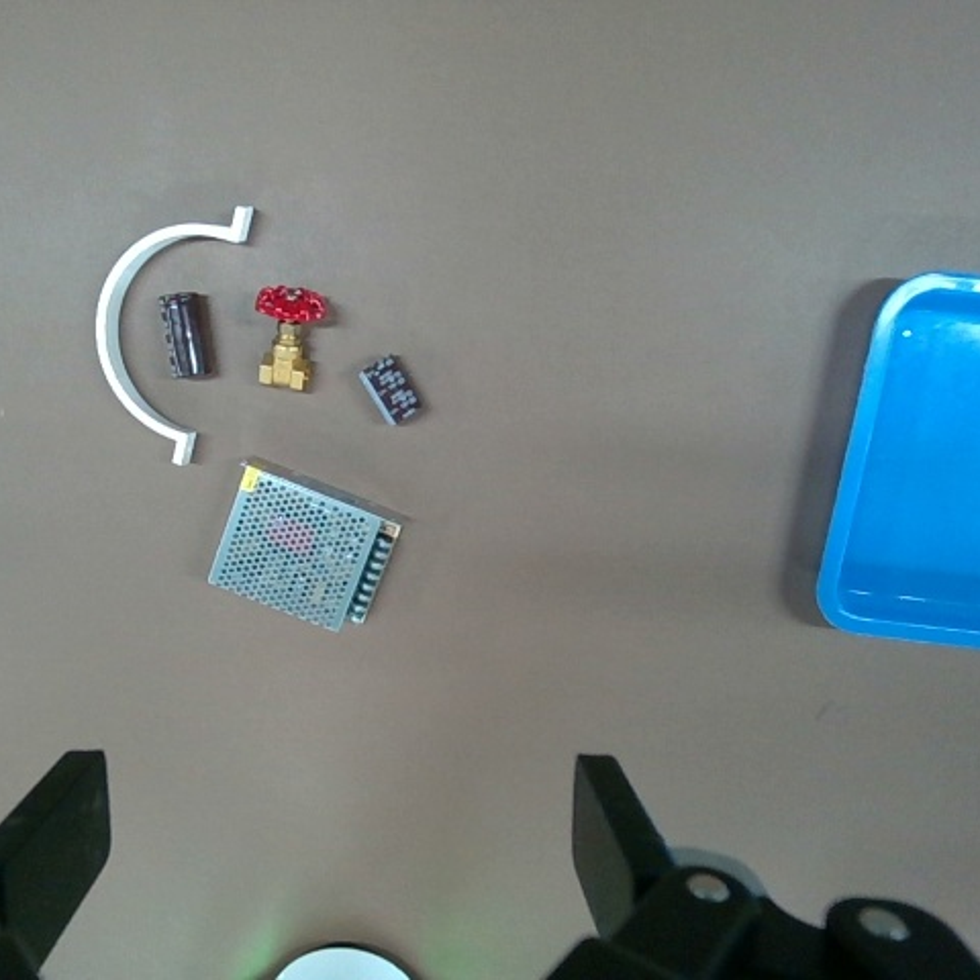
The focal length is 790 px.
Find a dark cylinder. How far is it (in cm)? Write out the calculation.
Pixel: (182, 311)
Endpoints: (179, 295), (195, 377)
Size in the image = sqrt((195 - 179)^2 + (377 - 295)^2) = 84 px
Physical size ≈ 6.1 cm
Distance from the camera = focal length * physical size / size in the image = 790 * 6.1 / 84 = 57.4 cm
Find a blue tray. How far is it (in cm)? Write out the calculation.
Pixel: (929, 552)
Endpoints: (926, 274), (926, 640)
Size in the image = 640 - 274 = 366 px
Physical size ≈ 26.4 cm
Distance from the camera = focal length * physical size / size in the image = 790 * 26.4 / 366 = 57.0 cm
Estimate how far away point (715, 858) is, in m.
0.668
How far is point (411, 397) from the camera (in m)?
0.584
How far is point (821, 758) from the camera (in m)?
0.644
